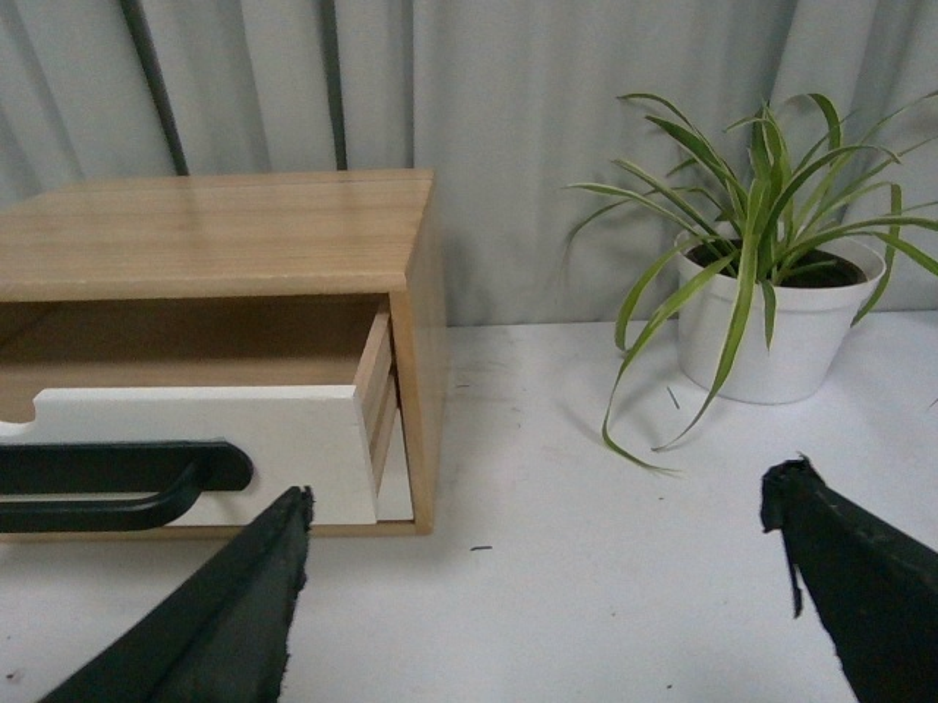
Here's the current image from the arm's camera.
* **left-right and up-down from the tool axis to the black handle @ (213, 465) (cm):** 12.2 to the left, 10.0 down
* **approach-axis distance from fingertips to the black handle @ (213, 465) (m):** 0.123
